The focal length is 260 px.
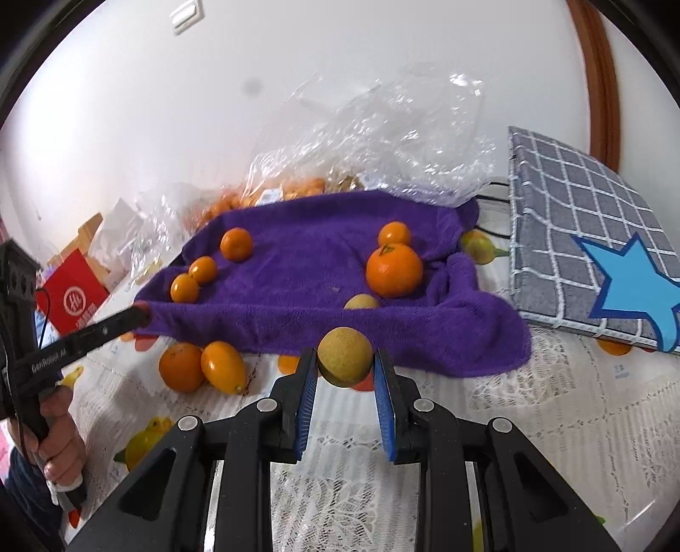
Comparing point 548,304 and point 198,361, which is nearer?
point 548,304

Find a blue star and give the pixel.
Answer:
[595, 246]

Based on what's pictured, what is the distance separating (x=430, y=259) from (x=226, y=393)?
190 millimetres

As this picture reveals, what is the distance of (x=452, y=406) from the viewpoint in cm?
13.1

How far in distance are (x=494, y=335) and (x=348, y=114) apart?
0.399m

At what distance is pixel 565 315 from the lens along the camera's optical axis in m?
0.131

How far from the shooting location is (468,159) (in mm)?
253

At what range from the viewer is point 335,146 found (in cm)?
38.2

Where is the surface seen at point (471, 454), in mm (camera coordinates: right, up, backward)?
(39, -51, -62)

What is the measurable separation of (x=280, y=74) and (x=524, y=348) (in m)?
0.546

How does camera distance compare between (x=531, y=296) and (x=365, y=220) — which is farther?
(x=365, y=220)

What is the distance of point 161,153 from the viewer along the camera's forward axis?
0.491 metres

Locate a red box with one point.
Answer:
(72, 297)

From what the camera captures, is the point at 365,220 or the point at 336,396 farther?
the point at 365,220

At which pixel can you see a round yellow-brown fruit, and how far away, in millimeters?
(345, 356), 104 millimeters

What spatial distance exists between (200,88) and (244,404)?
2.000 ft

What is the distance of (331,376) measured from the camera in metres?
0.107

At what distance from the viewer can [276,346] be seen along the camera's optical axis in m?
0.183

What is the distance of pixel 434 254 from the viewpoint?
21.1 centimetres

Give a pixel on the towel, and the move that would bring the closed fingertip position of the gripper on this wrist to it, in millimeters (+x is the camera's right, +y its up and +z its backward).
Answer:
(315, 276), offset (-29, 49, -118)

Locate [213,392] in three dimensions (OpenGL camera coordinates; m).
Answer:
(-0.100, -0.079, -0.170)
